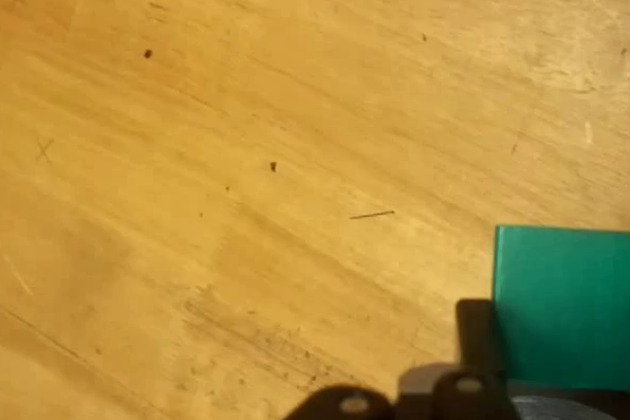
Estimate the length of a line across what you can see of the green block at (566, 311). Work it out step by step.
Real size ≈ 3.4 cm
Edges: (562, 387), (571, 230)
Size in pixels = √((571 - 562)² + (387 - 230)²) = 157 px
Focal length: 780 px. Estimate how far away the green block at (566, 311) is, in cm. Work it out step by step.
Depth = focal length · real size / size in pixels = 780 · 3.4 / 157 = 16.9 cm
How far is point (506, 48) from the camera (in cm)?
33.7
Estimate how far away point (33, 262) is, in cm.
42.9
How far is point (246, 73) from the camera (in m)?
0.38
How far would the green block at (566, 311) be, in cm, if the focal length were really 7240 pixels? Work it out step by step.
Depth = focal length · real size / size in pixels = 7240 · 3.4 / 157 = 156.8 cm
